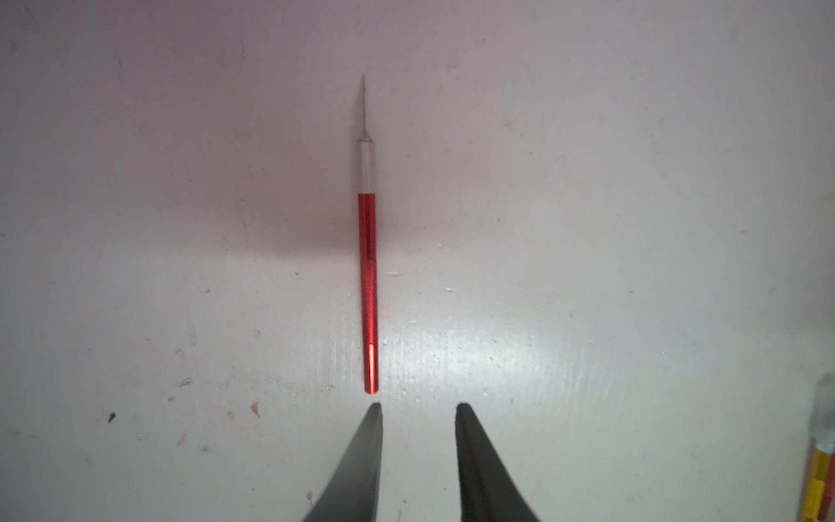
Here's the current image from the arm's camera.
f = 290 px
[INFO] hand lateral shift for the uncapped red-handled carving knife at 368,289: Left by 0.024 m.
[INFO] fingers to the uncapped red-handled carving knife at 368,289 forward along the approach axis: 0.055 m.
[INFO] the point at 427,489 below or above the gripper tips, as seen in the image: Below.
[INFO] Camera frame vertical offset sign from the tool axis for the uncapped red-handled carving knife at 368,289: Up.
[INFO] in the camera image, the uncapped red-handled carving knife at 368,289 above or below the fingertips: Above.
